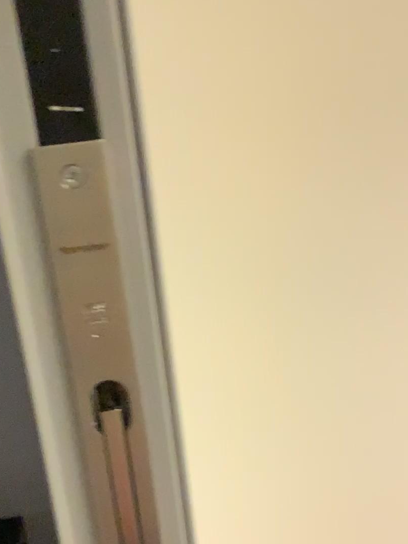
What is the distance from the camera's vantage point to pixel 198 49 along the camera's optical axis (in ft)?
3.71

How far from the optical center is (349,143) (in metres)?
1.19

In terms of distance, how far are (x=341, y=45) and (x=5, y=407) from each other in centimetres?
72

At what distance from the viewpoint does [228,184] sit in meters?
1.18

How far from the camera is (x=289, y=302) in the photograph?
125 centimetres

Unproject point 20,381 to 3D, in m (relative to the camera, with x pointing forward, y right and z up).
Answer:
(1.20, -0.28, -0.16)

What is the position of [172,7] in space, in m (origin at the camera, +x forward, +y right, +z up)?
(1.12, -0.04, 0.36)

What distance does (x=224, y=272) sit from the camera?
48.0 inches

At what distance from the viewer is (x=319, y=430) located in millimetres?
1315

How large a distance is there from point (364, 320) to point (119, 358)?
952 mm

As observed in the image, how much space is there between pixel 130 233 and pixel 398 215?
0.94m

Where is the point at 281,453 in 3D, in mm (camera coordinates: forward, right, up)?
(1317, 129, -300)

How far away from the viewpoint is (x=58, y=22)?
33cm

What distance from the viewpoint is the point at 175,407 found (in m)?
0.44

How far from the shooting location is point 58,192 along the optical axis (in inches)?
13.4
